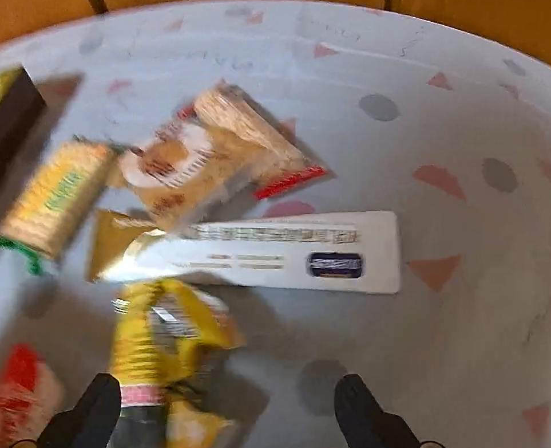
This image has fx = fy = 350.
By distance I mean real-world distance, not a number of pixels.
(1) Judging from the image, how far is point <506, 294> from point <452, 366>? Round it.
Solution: 6 centimetres
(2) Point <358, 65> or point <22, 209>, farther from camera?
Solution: Point <358, 65>
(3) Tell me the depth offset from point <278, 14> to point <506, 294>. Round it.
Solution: -16 centimetres
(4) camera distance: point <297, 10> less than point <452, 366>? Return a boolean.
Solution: False
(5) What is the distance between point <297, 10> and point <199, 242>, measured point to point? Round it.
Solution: 31 centimetres
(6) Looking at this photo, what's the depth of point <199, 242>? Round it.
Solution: 19 centimetres
